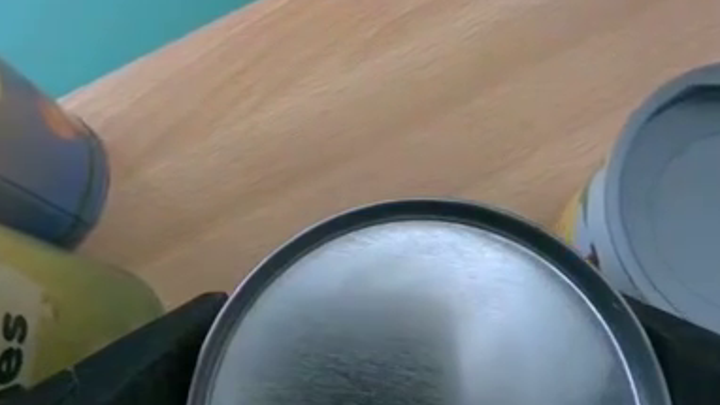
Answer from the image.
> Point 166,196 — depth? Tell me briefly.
Depth: 8.9 inches.
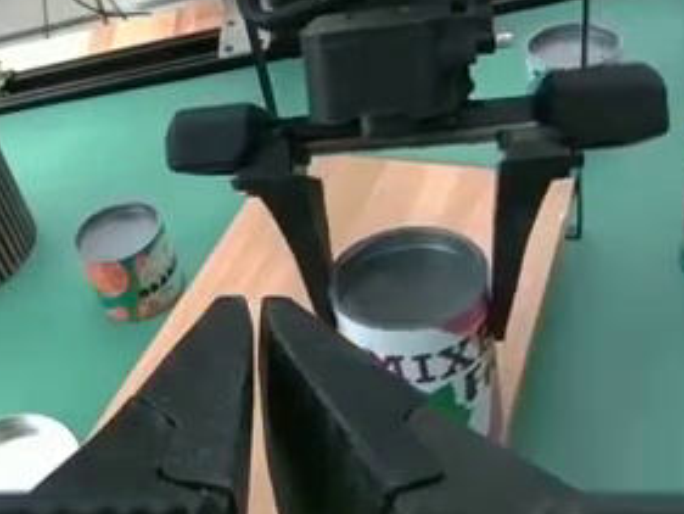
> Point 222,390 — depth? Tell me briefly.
Depth: 3.0 inches.
